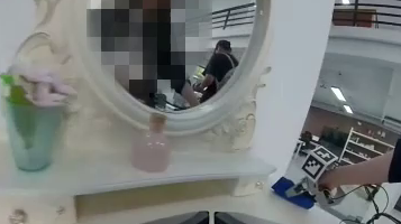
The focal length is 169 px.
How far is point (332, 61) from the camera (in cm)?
272.2
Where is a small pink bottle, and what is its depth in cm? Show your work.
Pixel: (153, 147)
Opposite edges: (135, 142), (167, 142)
Size in pixels = 167 - 135 = 32 px
Actual size ≈ 6.1 cm
Depth = focal length * actual size / size in pixels = 169 * 6.1 / 32 = 32.2 cm
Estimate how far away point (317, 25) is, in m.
0.719
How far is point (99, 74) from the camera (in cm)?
24.9
